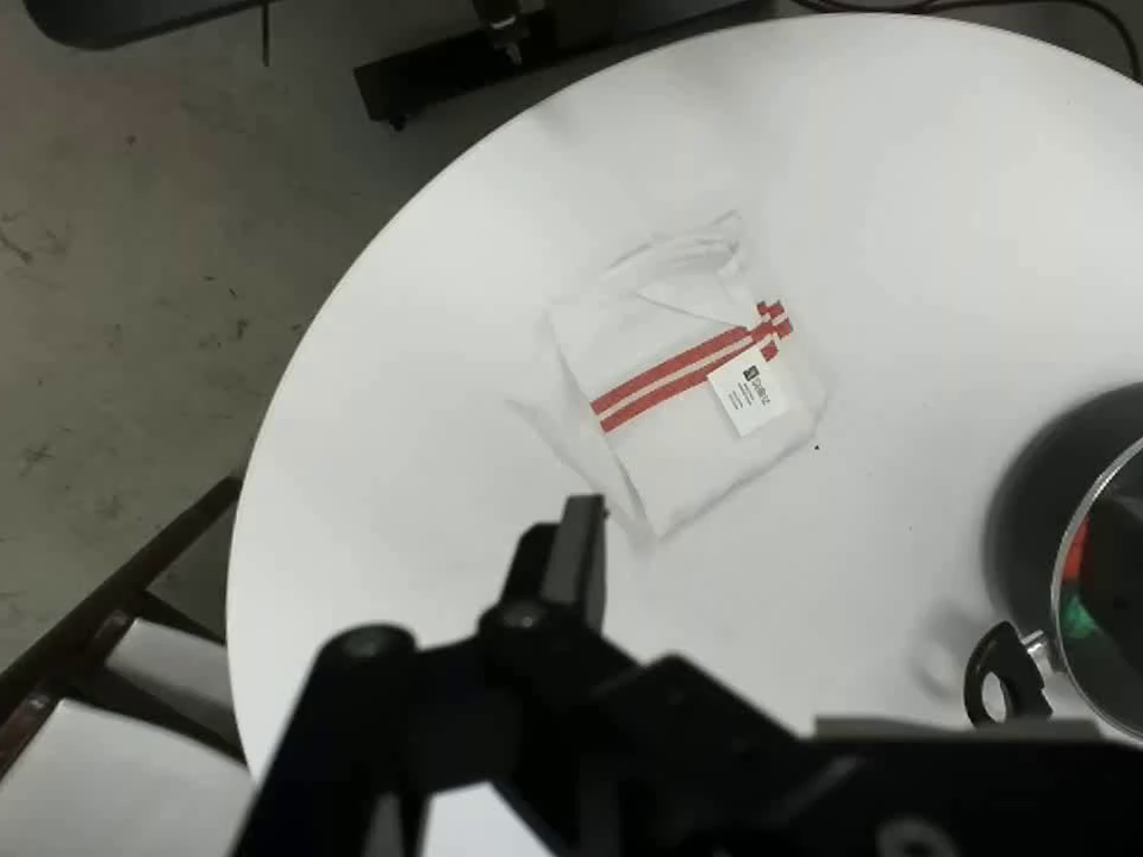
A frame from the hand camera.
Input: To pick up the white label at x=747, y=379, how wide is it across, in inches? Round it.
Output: 2
